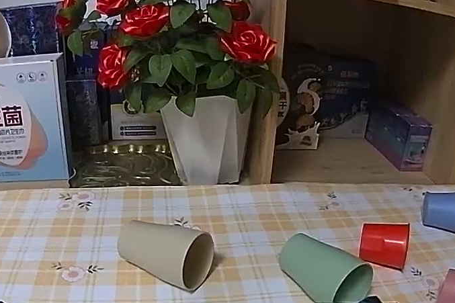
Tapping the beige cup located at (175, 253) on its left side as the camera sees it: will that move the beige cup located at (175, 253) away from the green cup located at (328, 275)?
no
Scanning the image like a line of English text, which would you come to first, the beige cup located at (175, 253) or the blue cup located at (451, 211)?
the beige cup
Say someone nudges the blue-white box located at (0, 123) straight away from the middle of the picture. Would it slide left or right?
left
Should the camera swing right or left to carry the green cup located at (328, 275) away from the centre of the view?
left
